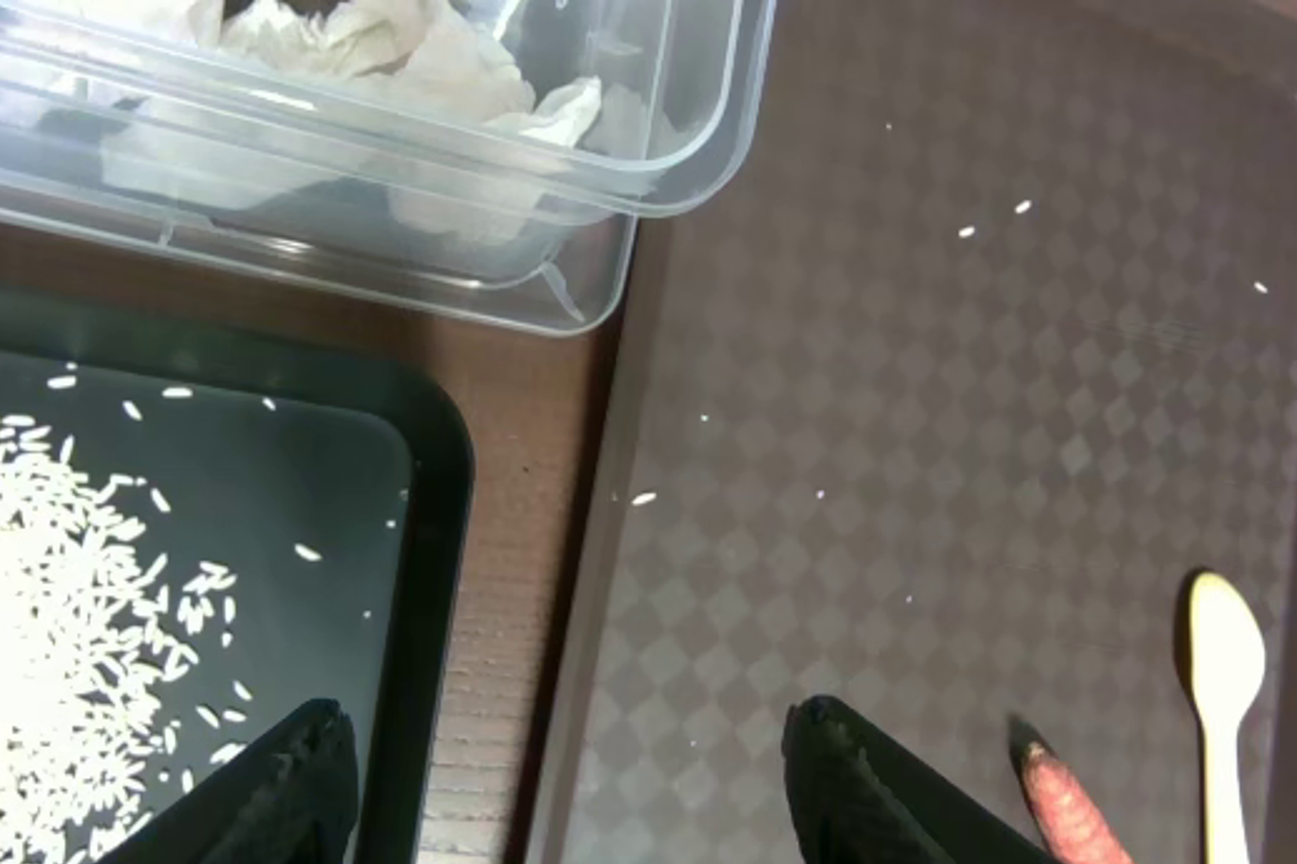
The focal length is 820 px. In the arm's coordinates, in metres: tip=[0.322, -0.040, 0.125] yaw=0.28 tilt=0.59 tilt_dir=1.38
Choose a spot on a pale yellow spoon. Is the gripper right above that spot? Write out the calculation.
Pale yellow spoon: pixel (1228, 642)
Going straight down, the gripper lands at: (424, 608)
Gap right in the picture ≈ 0.290 m
Gap up in the picture ≈ -0.021 m
Picture right, in the arm's axes = (cos(yaw), sin(yaw)) = (cos(0.28), sin(0.28)) = (0.961, 0.276)
Picture up, in the arm's axes = (-sin(yaw), cos(yaw)) = (-0.276, 0.961)
Move = gap right × picture right + gap up × picture up = 0.290 × (0.961, 0.276) + (-0.021) × (-0.276, 0.961) = (0.284, 0.060) m
Target = tip + move = (0.322, -0.040) + (0.284, 0.060) = (0.606, 0.020) m
Distance to move = √(0.284² + 0.060²) = 0.290 m
Lined up (within 0.02 m)? 0.290 ≥ 0.02, so no
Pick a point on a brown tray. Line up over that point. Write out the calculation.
Brown tray: pixel (977, 411)
Going straight down, the gripper lands at: (424, 608)
Gap right in the picture ≈ 0.185 m
Gap up in the picture ≈ 0.059 m
Picture right, in the arm's axes = (cos(yaw), sin(yaw)) = (cos(0.28), sin(0.28)) = (0.961, 0.276)
Picture up, in the arm's axes = (-sin(yaw), cos(yaw)) = (-0.276, 0.961)
Move = gap right × picture right + gap up × picture up = 0.185 × (0.961, 0.276) + 0.059 × (-0.276, 0.961) = (0.162, 0.108) m
Target = tip + move = (0.322, -0.040) + (0.162, 0.108) = (0.484, 0.068) m
Distance to move = √(0.162² + 0.108²) = 0.195 m
Lined up before the move (within 0.02 m)? 0.195 ≥ 0.02, so no
